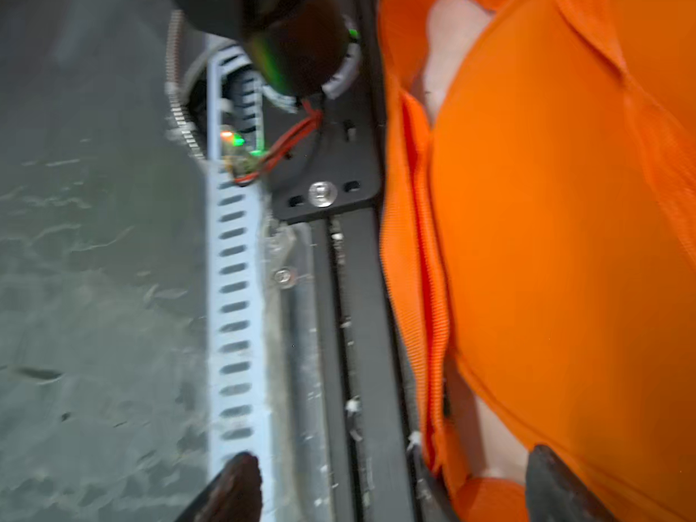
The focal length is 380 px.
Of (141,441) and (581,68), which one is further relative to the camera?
(141,441)

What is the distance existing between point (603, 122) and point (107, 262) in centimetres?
31.1

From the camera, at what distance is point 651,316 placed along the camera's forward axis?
0.146 metres

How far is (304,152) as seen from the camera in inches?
9.53

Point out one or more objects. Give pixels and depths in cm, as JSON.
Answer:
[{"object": "orange fabric", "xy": [626, 222], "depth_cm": 15.6}]

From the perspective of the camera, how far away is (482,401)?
0.594 feet

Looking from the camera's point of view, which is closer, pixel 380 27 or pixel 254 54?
pixel 254 54

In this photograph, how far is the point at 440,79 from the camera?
23.0 cm

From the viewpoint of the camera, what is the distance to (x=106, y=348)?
10.36 inches

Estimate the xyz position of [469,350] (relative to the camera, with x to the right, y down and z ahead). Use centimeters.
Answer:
(5.7, 3.8, 17.0)

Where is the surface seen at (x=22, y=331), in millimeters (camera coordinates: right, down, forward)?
(-219, 45, 290)

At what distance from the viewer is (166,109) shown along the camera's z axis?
0.994 ft

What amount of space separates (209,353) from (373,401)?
10.3 centimetres

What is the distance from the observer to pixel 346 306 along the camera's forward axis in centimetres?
21.9

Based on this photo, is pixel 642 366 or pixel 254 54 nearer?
pixel 642 366

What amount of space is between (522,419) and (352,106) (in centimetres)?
18.8

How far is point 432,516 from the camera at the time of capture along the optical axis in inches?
7.05

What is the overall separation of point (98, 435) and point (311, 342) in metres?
0.142
